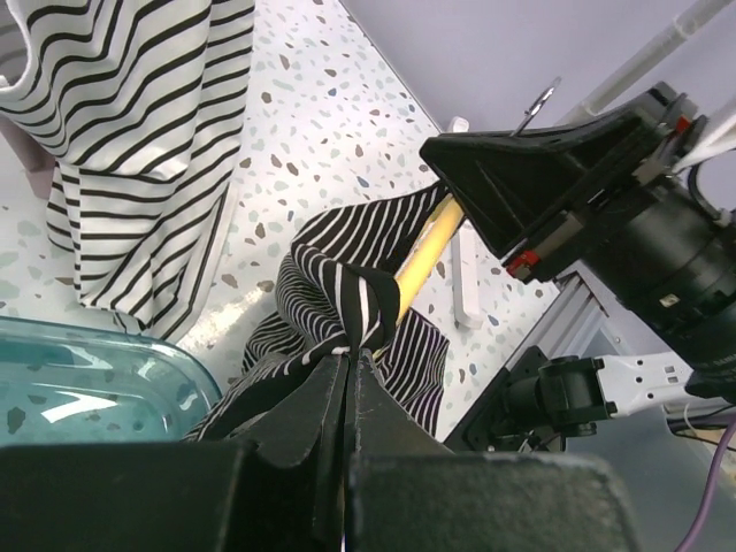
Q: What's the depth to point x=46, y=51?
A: 239 mm
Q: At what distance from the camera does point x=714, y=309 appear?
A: 196 mm
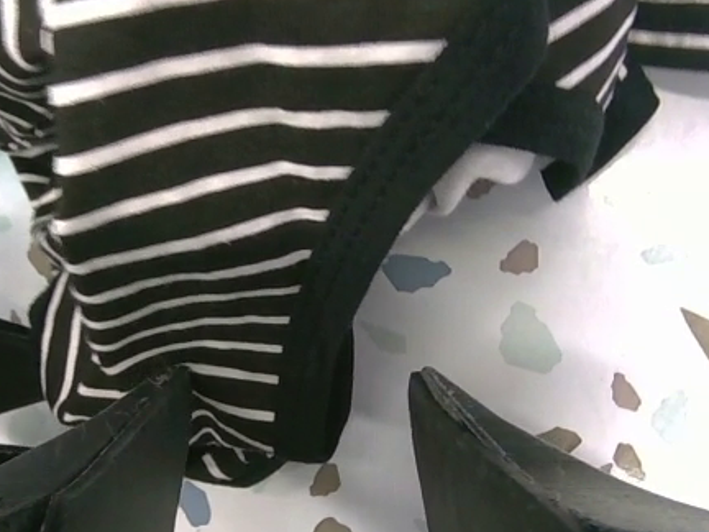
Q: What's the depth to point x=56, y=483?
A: 76 mm
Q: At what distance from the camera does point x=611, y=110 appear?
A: 176 mm
